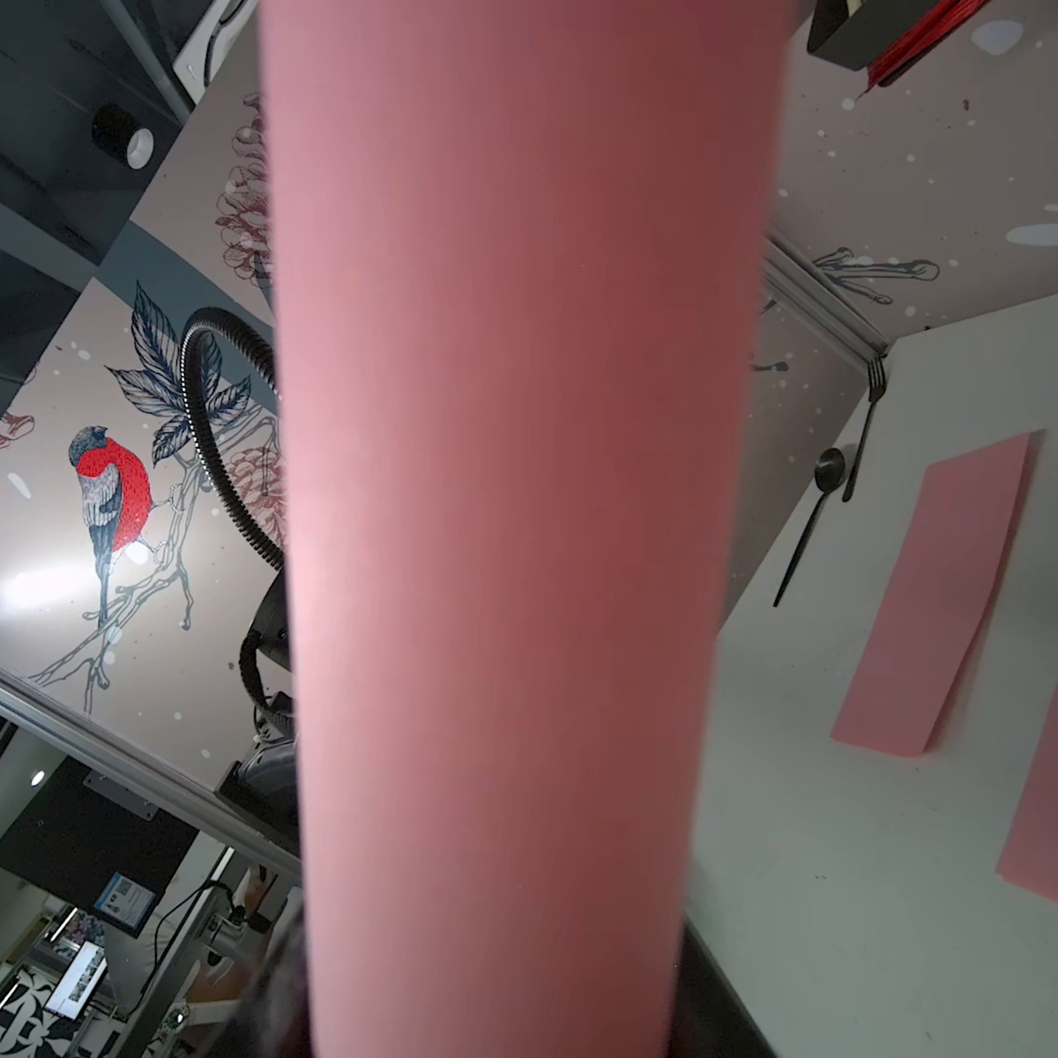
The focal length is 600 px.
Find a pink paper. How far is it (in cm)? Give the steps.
Location: (944, 578)
Endpoints: (881, 751), (991, 445)
Size in the image = √((991 − 881)² + (751 − 445)²) = 325 px
Real size ≈ 30.3 cm
Distance from the camera = focal length × real size / size in the image = 600 × 30.3 / 325 = 55.9 cm
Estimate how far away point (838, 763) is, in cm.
54.1
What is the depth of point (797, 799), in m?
0.558
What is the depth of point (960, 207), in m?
0.638
